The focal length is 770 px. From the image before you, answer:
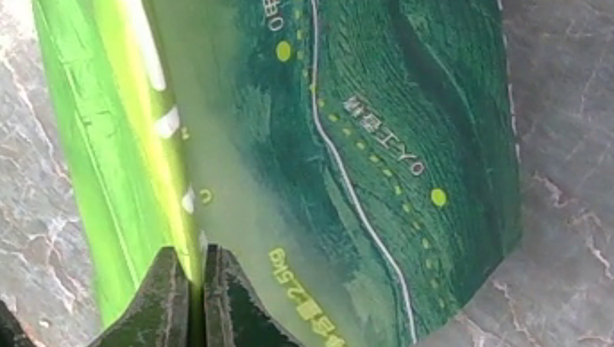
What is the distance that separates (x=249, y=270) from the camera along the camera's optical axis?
15.5 centimetres

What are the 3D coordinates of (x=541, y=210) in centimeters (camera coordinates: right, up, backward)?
(8.9, -1.4, -31.0)

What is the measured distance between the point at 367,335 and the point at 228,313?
0.072 metres

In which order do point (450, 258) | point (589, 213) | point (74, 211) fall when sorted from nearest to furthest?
point (450, 258)
point (589, 213)
point (74, 211)

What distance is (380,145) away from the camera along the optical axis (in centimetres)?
18.8

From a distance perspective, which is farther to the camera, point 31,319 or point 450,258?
point 31,319

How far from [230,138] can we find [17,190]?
21.5cm

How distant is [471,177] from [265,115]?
6.9 cm

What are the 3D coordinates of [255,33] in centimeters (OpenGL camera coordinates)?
(-1.2, 3.0, -16.7)

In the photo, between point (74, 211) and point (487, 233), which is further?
point (74, 211)

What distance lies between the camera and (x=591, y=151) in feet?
0.998

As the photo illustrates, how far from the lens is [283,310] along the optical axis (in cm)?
16.0

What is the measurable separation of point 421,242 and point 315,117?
41 mm

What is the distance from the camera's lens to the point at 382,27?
19.6cm

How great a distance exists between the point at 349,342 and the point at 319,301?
0.012 meters

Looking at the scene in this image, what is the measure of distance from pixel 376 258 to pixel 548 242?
153 mm

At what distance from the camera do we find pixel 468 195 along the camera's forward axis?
20.7 centimetres

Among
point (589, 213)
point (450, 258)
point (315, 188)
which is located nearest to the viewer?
point (315, 188)

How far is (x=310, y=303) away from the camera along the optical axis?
16.6 centimetres

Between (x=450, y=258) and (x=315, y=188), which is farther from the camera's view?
(x=450, y=258)

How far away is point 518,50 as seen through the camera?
11.83 inches

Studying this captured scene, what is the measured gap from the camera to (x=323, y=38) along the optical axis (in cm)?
18.1

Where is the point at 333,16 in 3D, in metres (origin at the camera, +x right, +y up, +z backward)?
(0.006, 0.037, -0.184)
